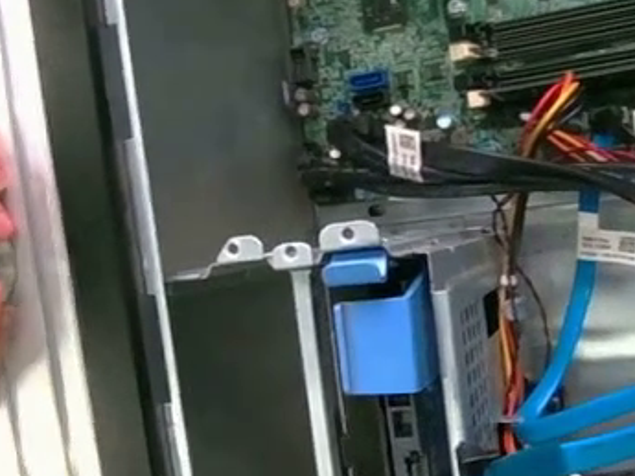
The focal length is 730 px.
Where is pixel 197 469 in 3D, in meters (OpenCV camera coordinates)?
(-0.038, 0.075, 0.237)

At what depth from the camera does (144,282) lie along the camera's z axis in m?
0.215

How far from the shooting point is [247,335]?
292 millimetres

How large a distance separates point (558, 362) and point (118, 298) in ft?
0.522

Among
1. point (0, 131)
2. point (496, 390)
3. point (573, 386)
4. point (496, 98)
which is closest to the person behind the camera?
point (496, 390)

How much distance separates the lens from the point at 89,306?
216 millimetres

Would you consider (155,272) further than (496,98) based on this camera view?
No

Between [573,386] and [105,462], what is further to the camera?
[573,386]

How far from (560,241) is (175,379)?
0.189 m

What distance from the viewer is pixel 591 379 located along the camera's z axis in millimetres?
321

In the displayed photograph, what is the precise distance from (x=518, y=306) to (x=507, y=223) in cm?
3.3

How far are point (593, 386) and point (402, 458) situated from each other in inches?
6.23

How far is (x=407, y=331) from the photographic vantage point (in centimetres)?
19.4

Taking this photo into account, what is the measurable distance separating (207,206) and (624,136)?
0.148m

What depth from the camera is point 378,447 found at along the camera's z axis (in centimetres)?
20.4

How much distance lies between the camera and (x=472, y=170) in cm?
24.9

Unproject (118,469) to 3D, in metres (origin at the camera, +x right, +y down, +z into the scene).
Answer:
(-0.058, 0.068, 0.216)

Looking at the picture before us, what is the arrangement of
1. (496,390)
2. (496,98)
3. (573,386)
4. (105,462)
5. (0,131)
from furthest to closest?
(0,131) → (573,386) → (496,98) → (496,390) → (105,462)

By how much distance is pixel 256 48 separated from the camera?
1.053 ft

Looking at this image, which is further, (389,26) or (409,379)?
(389,26)

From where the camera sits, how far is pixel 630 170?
0.805 ft

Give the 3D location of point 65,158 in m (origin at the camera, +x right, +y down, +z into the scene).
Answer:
(-0.071, -0.022, 0.216)

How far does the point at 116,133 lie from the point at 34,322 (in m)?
0.288
